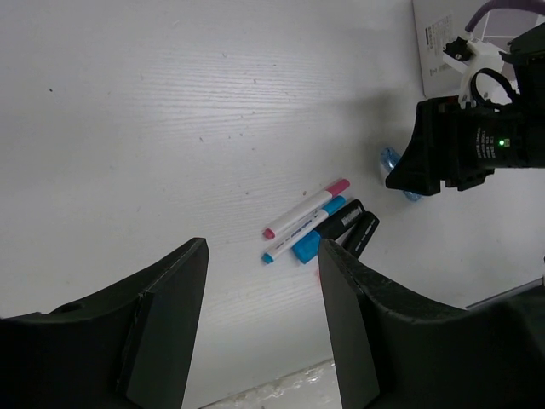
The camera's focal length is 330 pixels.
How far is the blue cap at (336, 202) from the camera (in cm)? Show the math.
True span: about 2.8 cm
Opposite edges: (326, 211), (344, 197)
Span in the image = sqrt((344 - 326)^2 + (211 - 197)^2) = 23 px
Distance from the camera = focal length * true span / span in the image = 330 * 2.8 / 23 = 40.2 cm
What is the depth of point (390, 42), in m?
0.438
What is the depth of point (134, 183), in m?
0.318
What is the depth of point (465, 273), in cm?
50.4
